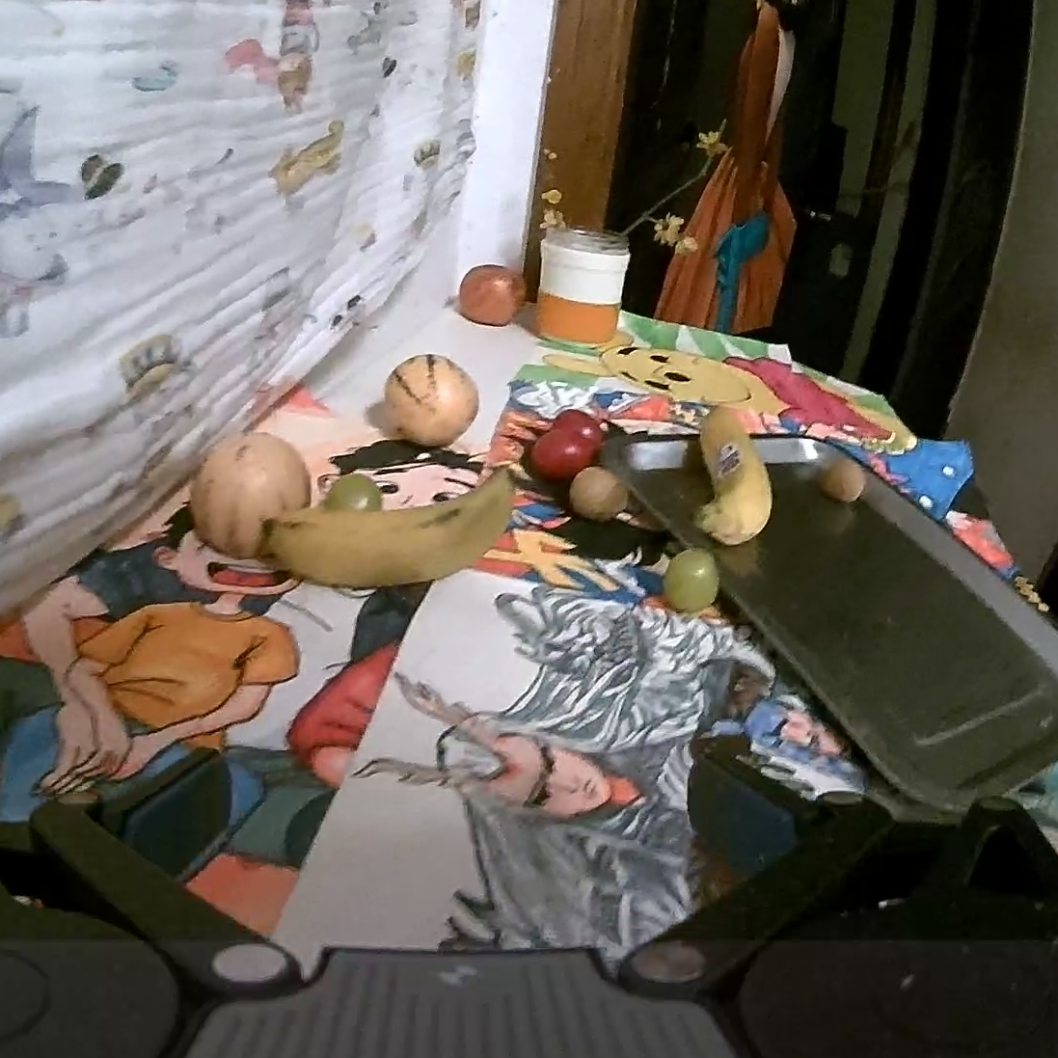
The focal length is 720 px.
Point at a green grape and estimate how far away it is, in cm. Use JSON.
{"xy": [691, 582], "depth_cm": 29.2}
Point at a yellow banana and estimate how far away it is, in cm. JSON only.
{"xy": [422, 543], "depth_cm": 28.1}
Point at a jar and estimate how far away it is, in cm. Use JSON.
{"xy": [583, 268], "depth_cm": 59.8}
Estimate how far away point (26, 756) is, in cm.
18.5
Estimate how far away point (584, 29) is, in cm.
54.1
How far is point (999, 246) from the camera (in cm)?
122.3
